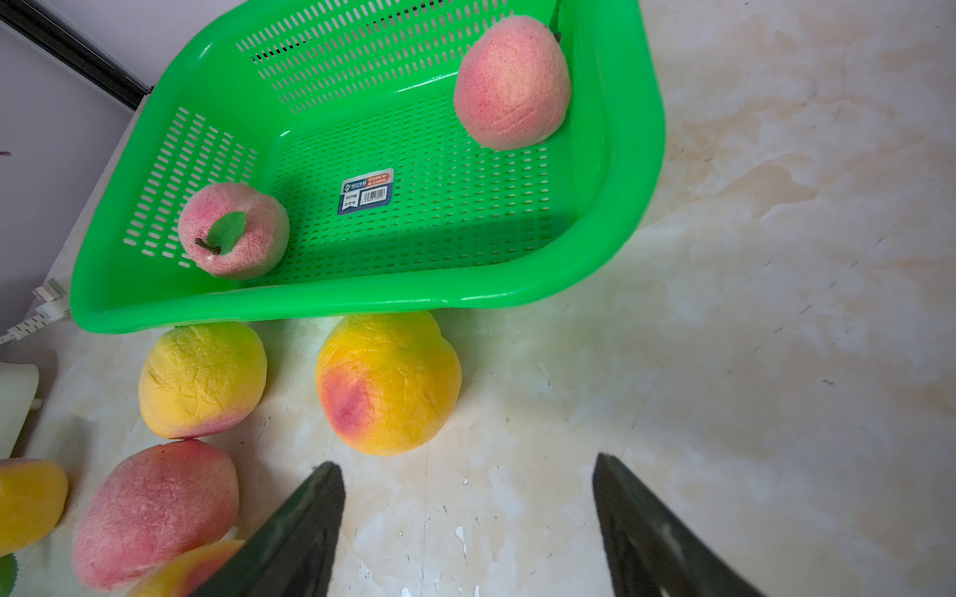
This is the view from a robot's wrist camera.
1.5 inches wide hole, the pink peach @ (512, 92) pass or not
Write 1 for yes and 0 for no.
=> 0
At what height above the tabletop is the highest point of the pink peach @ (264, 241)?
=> Its top is 2.7 inches up.
